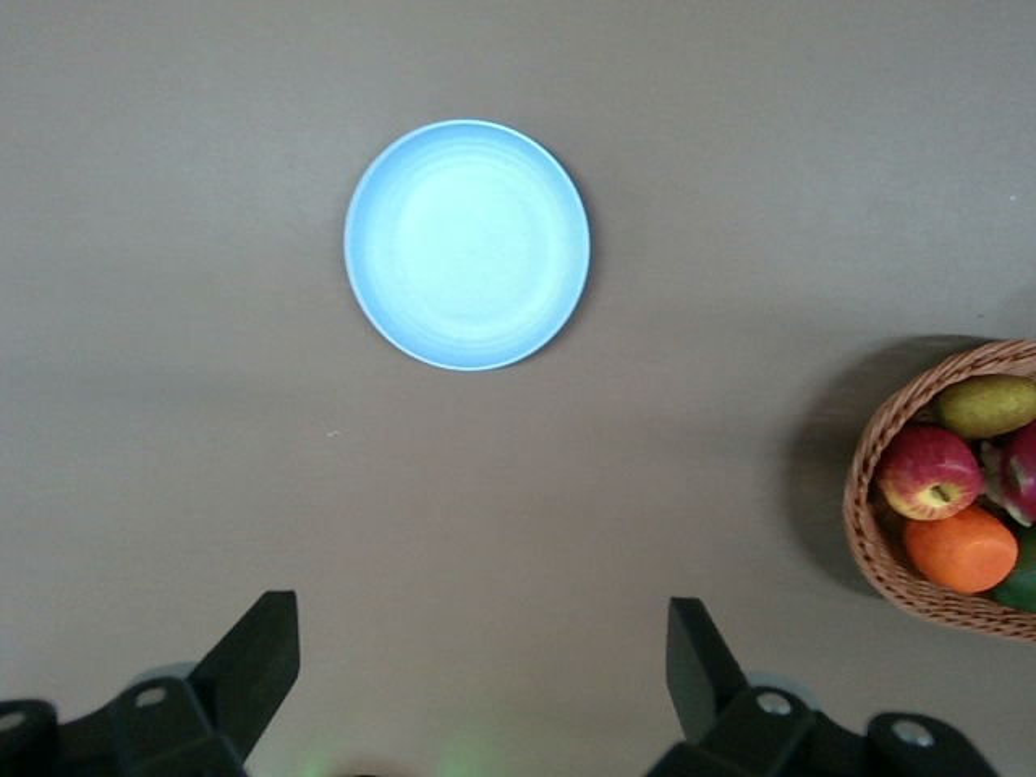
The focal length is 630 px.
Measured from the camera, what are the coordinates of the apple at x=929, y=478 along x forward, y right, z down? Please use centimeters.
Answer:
[46.7, 30.5, 6.2]
